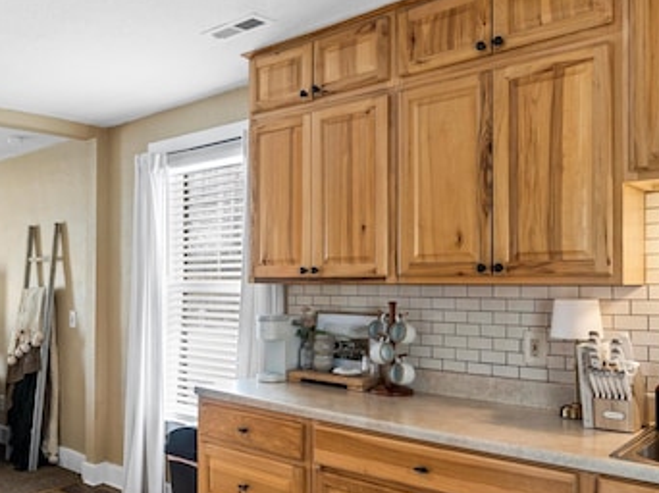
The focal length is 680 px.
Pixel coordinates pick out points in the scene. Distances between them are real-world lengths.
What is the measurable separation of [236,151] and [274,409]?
1.61 metres

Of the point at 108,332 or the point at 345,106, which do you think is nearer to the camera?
the point at 345,106

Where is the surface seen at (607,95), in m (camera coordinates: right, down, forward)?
(0.84, -0.46, 2.30)

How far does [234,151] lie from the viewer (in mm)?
3728

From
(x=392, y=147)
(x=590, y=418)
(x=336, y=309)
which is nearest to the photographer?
(x=590, y=418)

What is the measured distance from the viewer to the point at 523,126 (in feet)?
8.02

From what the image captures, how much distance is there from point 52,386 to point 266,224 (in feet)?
8.74

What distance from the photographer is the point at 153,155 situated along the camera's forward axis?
162 inches

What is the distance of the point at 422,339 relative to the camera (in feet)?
9.90

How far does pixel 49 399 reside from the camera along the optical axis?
4.81m

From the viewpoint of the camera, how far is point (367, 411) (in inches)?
98.5

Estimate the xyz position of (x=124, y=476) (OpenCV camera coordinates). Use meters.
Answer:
(-1.35, 1.52, 4.23)

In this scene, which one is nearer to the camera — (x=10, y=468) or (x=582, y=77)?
(x=582, y=77)

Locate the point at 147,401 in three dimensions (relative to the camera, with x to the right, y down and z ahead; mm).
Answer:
(-1126, 959, 4024)

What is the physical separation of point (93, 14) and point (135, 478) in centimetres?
273

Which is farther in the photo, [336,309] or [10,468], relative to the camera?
[10,468]

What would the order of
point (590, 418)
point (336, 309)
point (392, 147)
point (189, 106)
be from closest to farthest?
point (590, 418)
point (392, 147)
point (336, 309)
point (189, 106)

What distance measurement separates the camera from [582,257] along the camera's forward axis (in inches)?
91.0

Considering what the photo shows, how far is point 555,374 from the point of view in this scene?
266 centimetres

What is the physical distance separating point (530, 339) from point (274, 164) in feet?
4.29

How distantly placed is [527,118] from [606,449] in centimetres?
109

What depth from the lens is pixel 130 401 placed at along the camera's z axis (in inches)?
162

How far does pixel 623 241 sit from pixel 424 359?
100 cm
